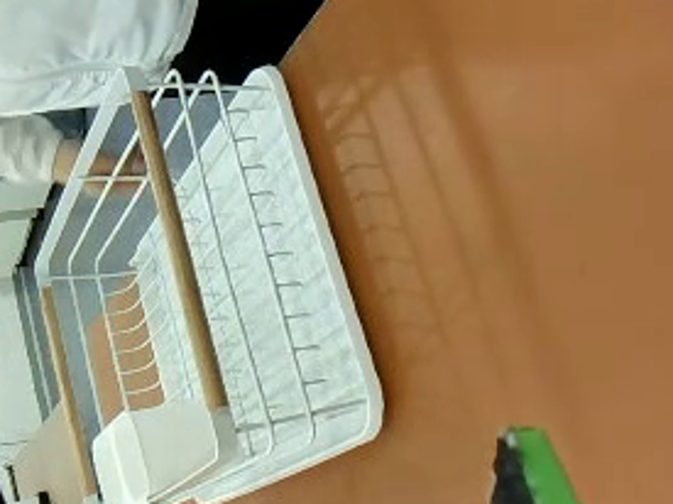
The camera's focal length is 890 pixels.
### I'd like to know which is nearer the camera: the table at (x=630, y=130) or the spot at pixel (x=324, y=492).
The table at (x=630, y=130).

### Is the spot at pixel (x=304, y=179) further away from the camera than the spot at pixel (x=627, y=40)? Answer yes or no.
Yes.

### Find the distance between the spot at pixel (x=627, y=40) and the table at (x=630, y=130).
46mm.

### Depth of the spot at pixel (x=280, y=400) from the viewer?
799mm.

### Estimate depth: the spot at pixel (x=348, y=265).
684mm.

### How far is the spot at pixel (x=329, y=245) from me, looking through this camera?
674mm.

